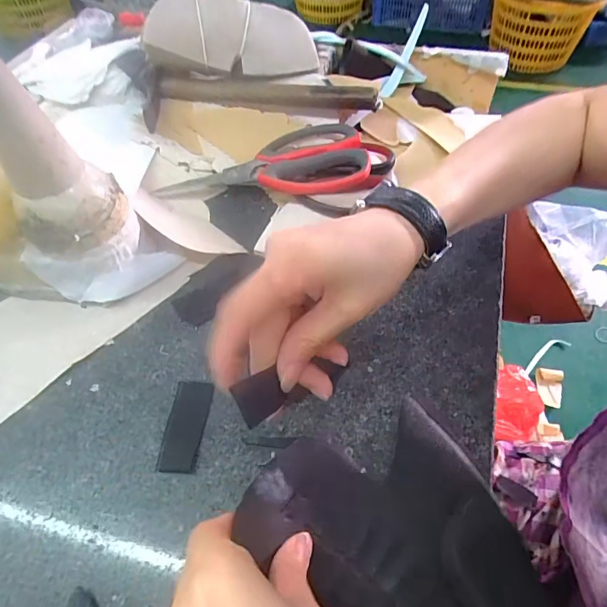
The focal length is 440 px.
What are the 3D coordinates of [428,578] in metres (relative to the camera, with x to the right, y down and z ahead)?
(0.065, 0.143, 0.228)

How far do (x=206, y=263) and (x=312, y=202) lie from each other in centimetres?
10.6

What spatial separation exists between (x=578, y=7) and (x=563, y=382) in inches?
55.74

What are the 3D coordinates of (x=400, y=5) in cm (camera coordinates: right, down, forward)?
(46.9, -144.4, 211.8)

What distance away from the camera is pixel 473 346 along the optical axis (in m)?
0.310

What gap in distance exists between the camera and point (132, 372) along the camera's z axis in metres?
0.304

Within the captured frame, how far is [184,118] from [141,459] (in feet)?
1.080

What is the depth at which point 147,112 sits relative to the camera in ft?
1.422

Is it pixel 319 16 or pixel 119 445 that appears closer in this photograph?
pixel 119 445

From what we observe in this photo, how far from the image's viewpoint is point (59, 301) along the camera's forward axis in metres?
0.339

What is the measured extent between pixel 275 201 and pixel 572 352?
1029 millimetres

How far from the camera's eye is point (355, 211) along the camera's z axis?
253 mm

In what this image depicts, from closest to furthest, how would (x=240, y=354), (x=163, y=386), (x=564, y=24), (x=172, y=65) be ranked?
(x=240, y=354), (x=163, y=386), (x=172, y=65), (x=564, y=24)

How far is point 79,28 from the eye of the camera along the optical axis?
0.561 metres

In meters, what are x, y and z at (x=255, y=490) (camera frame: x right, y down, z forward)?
(-0.025, 0.099, 0.231)

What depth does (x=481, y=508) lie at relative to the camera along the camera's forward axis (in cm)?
24.6

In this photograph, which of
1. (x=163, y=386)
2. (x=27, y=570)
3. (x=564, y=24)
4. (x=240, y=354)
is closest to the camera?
(x=240, y=354)

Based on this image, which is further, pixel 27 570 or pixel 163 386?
pixel 163 386

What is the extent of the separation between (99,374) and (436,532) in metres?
0.236

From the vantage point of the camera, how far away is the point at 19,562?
0.776 ft

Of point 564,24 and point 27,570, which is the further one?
point 564,24

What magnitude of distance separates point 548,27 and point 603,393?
4.556ft

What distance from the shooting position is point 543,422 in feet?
3.290
